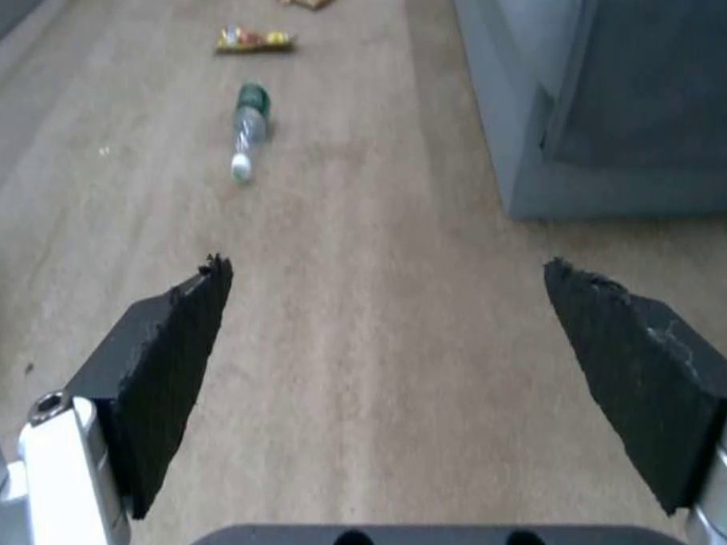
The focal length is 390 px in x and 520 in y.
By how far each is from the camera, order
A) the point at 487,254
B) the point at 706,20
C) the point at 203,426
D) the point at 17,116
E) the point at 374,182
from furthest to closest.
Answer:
the point at 17,116 → the point at 374,182 → the point at 487,254 → the point at 203,426 → the point at 706,20

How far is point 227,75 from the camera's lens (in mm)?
855

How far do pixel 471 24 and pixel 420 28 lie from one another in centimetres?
18.6

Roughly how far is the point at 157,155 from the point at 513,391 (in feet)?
2.243

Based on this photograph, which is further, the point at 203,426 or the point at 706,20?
the point at 203,426

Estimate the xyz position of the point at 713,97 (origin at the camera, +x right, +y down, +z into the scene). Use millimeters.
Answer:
(349, -131, 391)

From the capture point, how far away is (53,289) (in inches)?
22.79

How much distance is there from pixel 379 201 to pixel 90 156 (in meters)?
0.575

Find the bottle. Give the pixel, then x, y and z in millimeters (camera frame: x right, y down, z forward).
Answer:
(249, 128), at (-200, -189, 677)

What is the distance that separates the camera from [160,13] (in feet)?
3.446

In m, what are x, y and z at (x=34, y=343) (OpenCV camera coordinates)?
(-0.458, 0.074, 0.530)

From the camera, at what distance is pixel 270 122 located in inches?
29.64

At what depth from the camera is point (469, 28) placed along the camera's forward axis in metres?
0.752

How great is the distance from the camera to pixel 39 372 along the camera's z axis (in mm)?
506

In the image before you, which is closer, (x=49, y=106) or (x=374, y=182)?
(x=374, y=182)

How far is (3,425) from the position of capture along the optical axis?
0.471 metres

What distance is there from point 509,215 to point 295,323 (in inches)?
13.08

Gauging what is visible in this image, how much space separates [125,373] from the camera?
69mm
